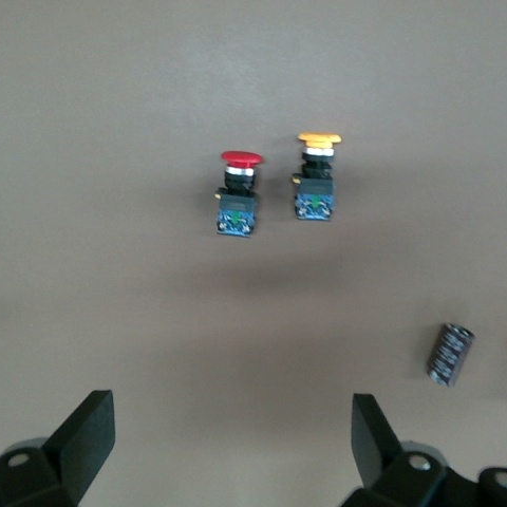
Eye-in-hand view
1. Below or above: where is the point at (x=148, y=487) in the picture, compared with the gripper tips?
Below
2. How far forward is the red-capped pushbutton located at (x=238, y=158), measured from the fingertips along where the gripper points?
22.5 centimetres
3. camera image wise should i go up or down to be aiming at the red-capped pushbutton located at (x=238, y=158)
Up
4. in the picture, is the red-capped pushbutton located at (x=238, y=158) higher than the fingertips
Yes
